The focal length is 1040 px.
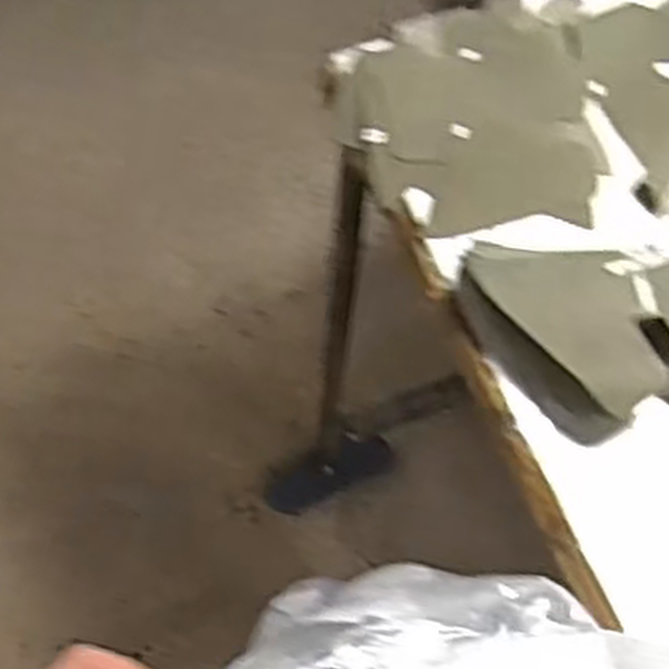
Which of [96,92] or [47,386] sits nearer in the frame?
[47,386]

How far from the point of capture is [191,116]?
69.75 inches

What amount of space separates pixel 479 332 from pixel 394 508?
84.8 centimetres

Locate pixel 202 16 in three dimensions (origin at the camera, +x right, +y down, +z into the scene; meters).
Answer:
(-0.241, -0.578, 1.884)

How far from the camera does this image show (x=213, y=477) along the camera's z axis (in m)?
1.50

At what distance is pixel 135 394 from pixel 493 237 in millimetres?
961

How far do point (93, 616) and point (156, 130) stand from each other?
0.82m

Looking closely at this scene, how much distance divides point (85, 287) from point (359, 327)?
0.49 meters

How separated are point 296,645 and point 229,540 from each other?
3.325 feet

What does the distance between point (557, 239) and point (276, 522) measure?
0.87 metres

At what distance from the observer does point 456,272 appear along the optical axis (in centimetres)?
67.5

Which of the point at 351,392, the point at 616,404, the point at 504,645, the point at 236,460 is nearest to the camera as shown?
the point at 504,645

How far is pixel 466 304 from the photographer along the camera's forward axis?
2.182 feet

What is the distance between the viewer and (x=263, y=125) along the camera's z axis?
1.76 m

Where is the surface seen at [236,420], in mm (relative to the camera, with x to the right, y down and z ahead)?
(-146, 127, 1538)

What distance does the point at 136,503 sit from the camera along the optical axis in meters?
1.48

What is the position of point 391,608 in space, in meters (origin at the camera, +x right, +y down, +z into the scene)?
(0.026, 0.126, 0.484)

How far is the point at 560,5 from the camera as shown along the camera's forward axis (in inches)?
30.46

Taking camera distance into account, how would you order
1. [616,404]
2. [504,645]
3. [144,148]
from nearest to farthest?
1. [504,645]
2. [616,404]
3. [144,148]

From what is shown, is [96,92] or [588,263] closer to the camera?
[588,263]

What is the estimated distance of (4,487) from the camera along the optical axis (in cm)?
148.3

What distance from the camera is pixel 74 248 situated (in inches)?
64.48

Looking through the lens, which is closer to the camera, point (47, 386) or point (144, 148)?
point (47, 386)
